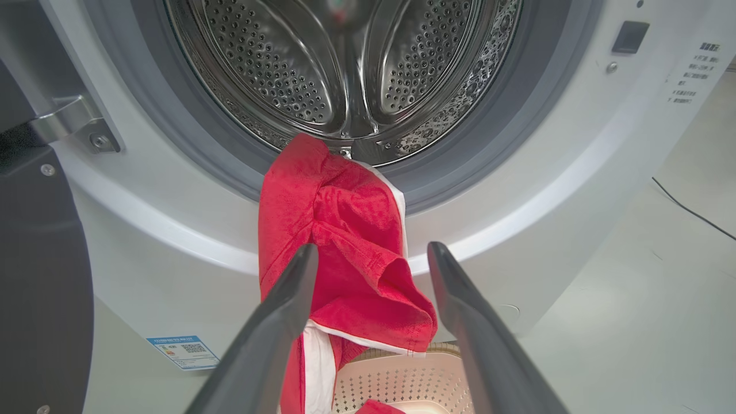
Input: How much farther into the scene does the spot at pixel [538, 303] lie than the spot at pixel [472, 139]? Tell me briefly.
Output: by 147 millimetres
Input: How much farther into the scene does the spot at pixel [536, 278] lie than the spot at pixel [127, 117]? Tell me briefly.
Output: by 169 millimetres
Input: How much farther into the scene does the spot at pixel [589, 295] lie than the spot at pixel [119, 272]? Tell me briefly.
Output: by 291 millimetres
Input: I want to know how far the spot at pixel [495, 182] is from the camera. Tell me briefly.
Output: Close to 264 millimetres.
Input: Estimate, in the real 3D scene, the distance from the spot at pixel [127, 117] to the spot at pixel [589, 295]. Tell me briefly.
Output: Estimated: 735 millimetres.
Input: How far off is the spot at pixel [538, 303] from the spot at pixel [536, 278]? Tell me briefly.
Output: Somewhere around 74 millimetres.
